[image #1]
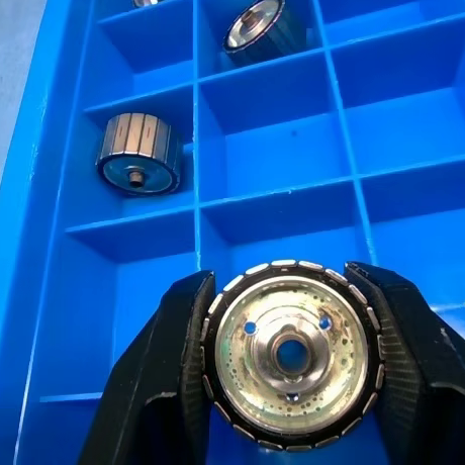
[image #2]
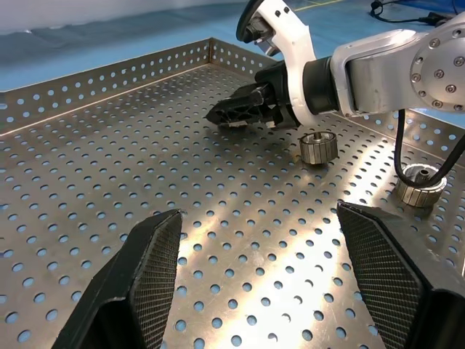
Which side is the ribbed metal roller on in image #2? right
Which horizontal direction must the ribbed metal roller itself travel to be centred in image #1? right
